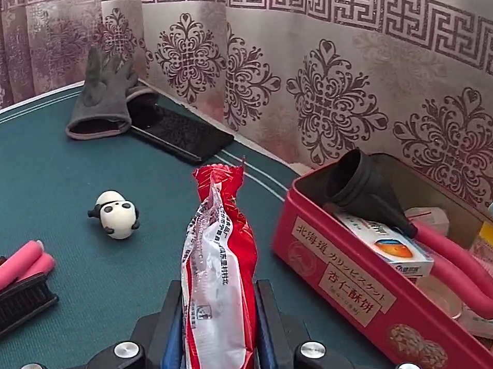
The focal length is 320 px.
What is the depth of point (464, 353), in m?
0.131
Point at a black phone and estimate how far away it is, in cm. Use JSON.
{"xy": [188, 138], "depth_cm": 38.5}
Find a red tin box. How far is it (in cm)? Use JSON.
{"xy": [360, 285], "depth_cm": 19.2}
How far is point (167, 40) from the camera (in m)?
0.433
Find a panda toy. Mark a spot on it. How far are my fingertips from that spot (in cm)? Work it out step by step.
Where the fingertips would meet: pixel (220, 290), depth: about 13.1 cm
Panda toy: pixel (118, 215), depth: about 25.8 cm
Ahead = object depth - fingertip depth = 25.8 - 13.1 = 12.7 cm
Right of the fingertips: about -8.5 cm
Down from the fingertips: about -2.8 cm
Total distance = sqrt(ahead^2 + right^2 + down^2) = sqrt(12.7^2 + (-8.5)^2 + (-2.8)^2) = 15.5 cm
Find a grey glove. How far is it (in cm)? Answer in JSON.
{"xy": [101, 114], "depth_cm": 37.5}
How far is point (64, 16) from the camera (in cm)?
46.4
